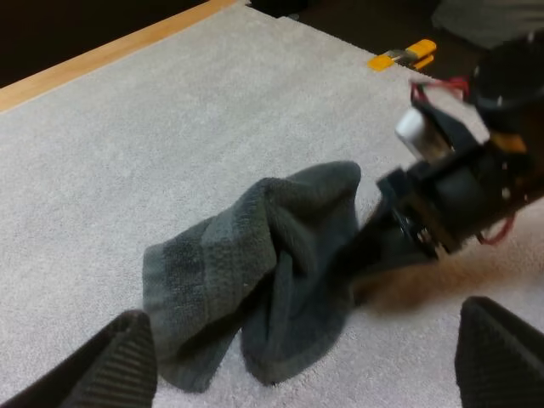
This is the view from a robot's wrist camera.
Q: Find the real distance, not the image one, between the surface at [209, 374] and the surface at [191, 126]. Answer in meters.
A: 0.327 meters
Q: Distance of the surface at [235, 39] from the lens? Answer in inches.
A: 30.9 inches
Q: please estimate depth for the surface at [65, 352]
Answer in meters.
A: 0.419 meters
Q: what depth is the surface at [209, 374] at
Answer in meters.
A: 0.407 meters
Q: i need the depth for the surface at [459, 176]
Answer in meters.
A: 0.347 meters
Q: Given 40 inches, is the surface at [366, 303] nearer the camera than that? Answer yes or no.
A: yes
